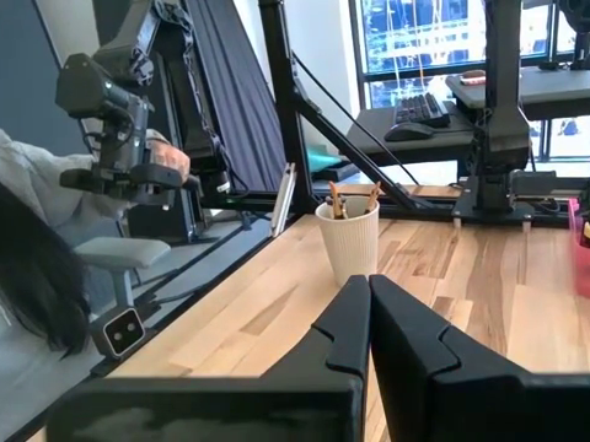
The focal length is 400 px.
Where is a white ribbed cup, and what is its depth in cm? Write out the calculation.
Pixel: (348, 233)
Endpoints: (326, 246), (378, 231)
Span in pixels = sqrt((378 - 326)^2 + (246 - 231)^2) = 54 px
True span: about 6.9 cm
Distance = focal length * true span / span in pixels = 400 * 6.9 / 54 = 51.1 cm
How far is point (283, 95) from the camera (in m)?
0.719
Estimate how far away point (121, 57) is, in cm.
50.8
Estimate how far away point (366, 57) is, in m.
3.615
